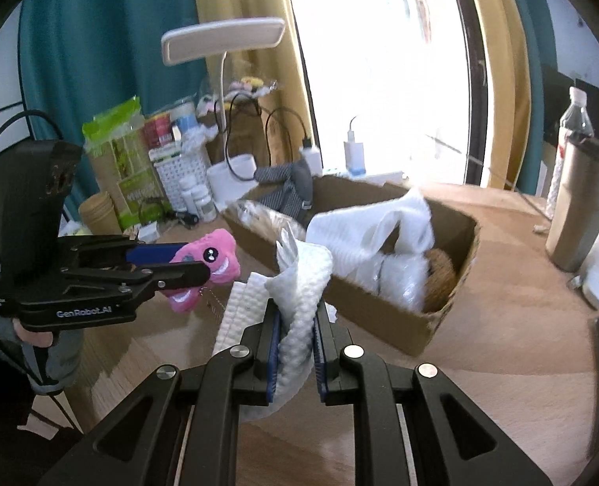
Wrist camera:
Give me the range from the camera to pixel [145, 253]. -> Roughly 16.9 centimetres.
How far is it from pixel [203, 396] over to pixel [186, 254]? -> Roughly 14.0 centimetres.
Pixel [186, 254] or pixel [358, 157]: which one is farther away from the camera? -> Pixel [358, 157].
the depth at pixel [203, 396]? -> Roughly 5.4 centimetres.
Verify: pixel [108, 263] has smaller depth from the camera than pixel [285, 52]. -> Yes.
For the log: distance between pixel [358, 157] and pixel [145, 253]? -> Roughly 35.3 centimetres.
